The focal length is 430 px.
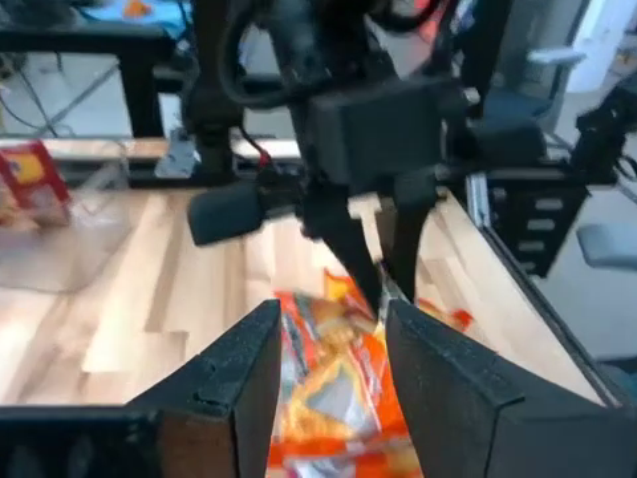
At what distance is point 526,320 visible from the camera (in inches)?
17.95

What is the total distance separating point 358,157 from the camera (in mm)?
172

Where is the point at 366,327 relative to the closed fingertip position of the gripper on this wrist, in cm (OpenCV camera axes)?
(2.7, 3.8, 17.3)

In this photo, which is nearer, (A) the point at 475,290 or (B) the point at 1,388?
(B) the point at 1,388

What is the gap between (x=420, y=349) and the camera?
3.29 inches

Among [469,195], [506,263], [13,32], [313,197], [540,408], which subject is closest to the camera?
[540,408]

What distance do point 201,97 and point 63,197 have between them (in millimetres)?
216

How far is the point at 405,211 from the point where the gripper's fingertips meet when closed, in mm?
130

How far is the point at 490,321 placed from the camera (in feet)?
1.48

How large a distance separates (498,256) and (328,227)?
0.39 metres

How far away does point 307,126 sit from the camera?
0.22 m

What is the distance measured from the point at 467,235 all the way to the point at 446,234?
0.03m

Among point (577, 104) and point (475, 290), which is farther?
point (577, 104)

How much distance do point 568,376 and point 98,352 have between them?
0.43 m

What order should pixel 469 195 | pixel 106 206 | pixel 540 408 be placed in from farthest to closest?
pixel 469 195 → pixel 106 206 → pixel 540 408

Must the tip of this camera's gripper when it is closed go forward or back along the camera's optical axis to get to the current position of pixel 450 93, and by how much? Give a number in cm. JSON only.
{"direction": "forward", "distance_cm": 6.0}

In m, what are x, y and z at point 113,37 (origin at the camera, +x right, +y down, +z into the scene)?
(-0.427, -0.419, 0.871)

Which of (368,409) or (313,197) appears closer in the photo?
(313,197)

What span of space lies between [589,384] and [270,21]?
0.40 meters

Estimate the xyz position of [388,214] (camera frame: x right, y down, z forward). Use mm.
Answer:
(38, -14, 242)

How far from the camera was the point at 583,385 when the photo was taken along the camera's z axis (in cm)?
39.2

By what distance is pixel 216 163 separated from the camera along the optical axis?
24.63 inches

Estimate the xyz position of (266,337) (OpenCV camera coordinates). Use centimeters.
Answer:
(-1.0, 1.9, 8.1)

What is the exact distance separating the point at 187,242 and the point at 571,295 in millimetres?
1679

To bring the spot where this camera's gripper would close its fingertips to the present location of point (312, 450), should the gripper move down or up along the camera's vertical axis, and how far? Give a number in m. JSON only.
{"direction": "down", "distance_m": 0.099}

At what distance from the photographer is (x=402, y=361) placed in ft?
0.31

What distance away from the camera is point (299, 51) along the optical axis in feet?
0.71
